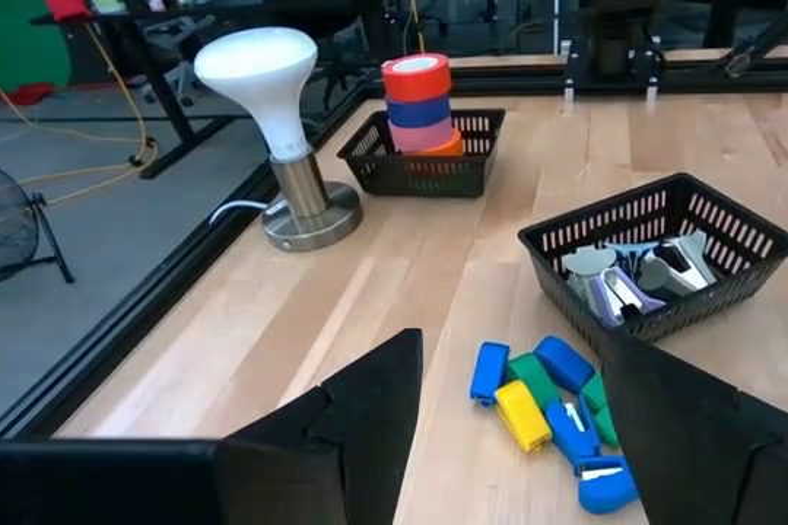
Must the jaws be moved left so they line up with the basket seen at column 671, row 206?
nope
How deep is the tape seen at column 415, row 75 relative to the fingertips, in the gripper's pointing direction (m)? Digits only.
0.357
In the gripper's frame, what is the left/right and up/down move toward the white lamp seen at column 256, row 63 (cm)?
left: 17.0 / up: 8.0
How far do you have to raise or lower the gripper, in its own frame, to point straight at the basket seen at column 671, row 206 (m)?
down: 0.031
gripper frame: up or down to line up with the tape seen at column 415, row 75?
up
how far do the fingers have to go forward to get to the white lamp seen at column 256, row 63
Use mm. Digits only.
289
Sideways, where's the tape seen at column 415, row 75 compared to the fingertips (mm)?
left: 58
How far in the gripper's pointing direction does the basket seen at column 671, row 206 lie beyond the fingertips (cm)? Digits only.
29.1
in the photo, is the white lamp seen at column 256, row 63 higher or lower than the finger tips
higher
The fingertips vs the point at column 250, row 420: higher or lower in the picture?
higher
